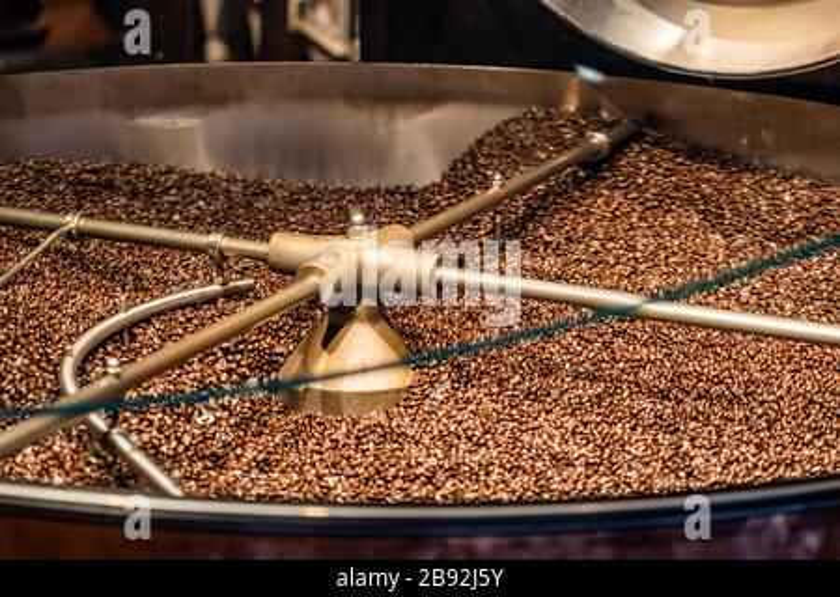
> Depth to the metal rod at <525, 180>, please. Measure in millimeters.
2511 millimeters
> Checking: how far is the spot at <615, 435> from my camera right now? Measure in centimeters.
206 centimeters
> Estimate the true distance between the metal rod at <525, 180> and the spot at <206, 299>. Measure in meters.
0.46 meters
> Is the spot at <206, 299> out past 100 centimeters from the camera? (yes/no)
Yes
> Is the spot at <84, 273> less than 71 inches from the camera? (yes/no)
No
